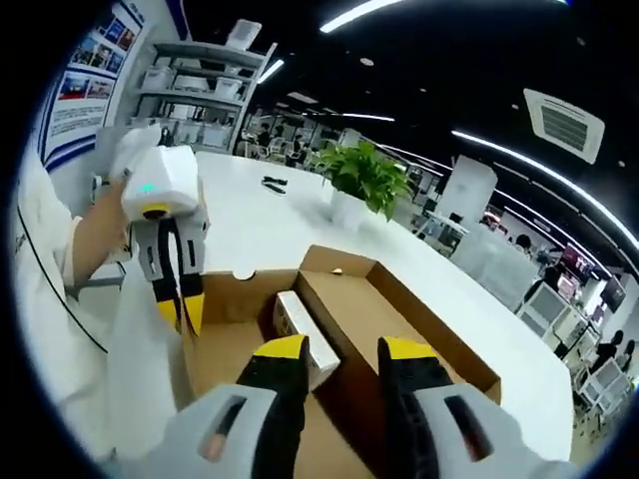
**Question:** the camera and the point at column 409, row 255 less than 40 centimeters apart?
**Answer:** No.

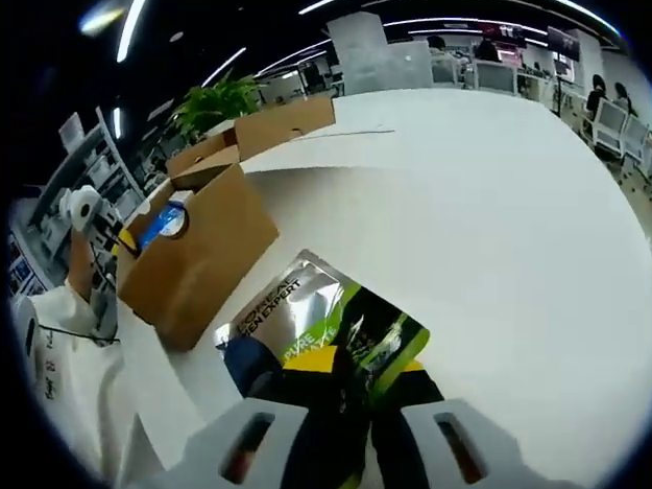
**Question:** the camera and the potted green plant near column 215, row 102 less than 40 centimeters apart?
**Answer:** No.

